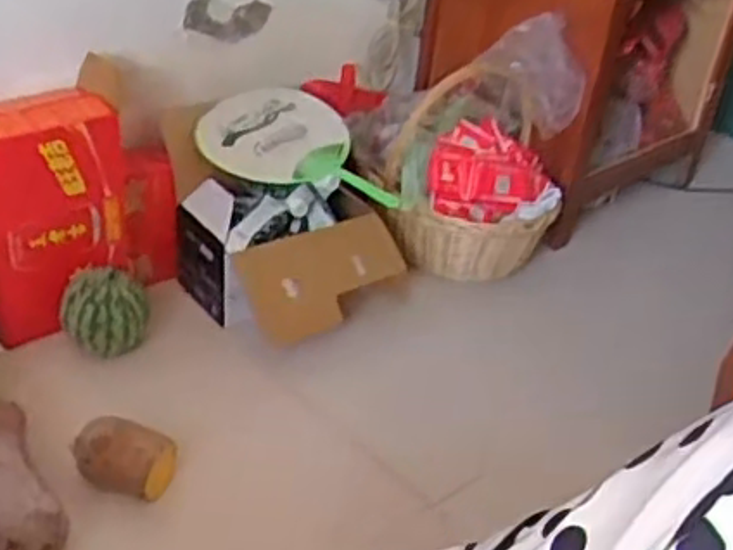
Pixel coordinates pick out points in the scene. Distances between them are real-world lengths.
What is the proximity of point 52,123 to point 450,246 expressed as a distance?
0.68m

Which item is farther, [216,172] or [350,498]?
[216,172]

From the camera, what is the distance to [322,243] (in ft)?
5.12

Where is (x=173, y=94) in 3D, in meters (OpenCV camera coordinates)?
(-0.331, -0.310, 1.665)

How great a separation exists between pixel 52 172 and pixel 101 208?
0.319ft

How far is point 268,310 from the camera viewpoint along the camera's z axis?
1.54 meters

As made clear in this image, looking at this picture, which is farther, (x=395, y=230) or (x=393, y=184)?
(x=393, y=184)

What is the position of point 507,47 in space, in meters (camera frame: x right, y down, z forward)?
(0.262, -0.423, 1.791)

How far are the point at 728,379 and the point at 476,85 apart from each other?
81.0 centimetres

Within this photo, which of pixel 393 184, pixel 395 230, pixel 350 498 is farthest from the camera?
pixel 393 184

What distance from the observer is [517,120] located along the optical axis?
1847 mm

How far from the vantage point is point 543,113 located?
174.5 centimetres

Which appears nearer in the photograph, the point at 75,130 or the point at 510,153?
the point at 75,130

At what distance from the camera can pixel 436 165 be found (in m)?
1.73

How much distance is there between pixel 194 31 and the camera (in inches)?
62.30

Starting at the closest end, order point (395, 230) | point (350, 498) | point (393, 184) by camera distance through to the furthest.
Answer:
1. point (350, 498)
2. point (395, 230)
3. point (393, 184)

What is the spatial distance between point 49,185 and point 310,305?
1.421ft

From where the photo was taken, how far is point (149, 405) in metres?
1.37

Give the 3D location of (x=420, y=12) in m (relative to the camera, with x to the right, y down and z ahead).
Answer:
(0.112, -0.539, 1.984)

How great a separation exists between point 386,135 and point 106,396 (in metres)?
0.76

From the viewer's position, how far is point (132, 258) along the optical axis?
1.50 meters

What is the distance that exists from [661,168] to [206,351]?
1206 millimetres

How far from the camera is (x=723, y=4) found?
216.8 centimetres
